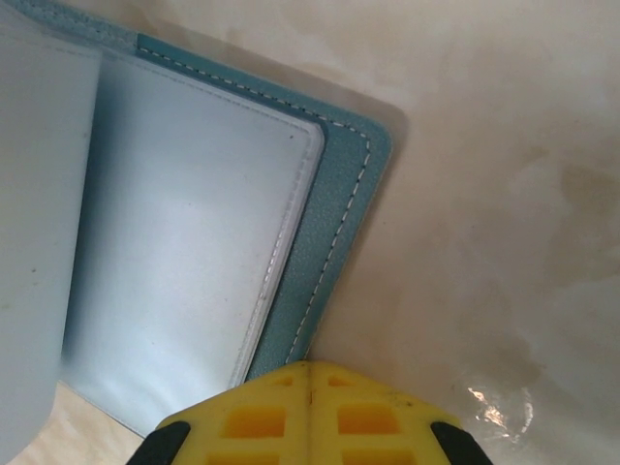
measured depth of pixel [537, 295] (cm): 7.3
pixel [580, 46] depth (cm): 6.1
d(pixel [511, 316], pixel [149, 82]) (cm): 9.0
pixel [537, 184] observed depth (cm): 6.8
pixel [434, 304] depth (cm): 8.0
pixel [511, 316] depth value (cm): 7.5
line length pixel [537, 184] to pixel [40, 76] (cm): 9.1
